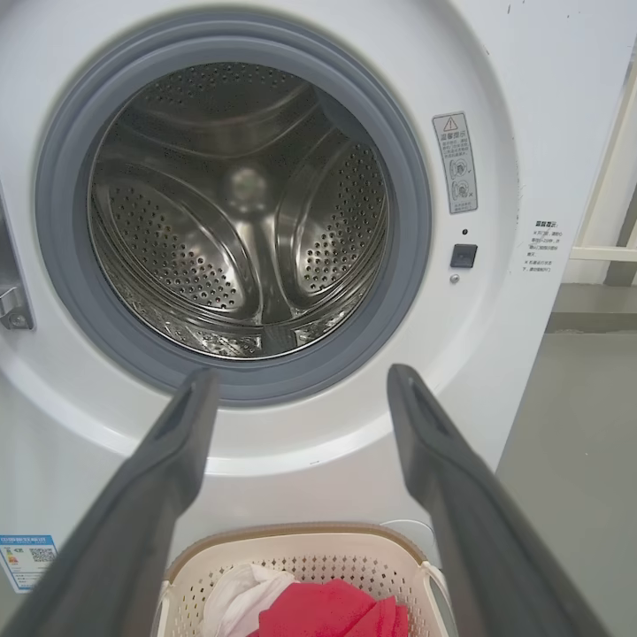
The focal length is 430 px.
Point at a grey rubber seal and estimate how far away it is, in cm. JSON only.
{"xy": [197, 38], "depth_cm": 30.2}
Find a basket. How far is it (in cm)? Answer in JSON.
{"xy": [358, 554], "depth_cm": 52.4}
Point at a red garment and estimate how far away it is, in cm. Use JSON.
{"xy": [331, 609], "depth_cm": 44.2}
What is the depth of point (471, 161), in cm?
36.2
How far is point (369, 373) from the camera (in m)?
0.45
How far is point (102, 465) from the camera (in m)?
0.45
